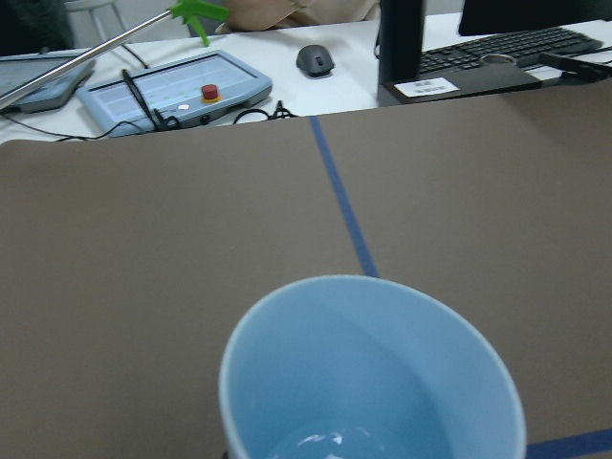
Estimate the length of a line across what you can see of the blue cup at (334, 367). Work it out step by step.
Real span ≈ 8.8 cm
Edge pixels: (221, 367), (505, 367)
Span in the image = 505 − 221 = 284 px
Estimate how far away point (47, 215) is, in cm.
39.6
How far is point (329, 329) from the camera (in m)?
0.172
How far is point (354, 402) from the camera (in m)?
0.186
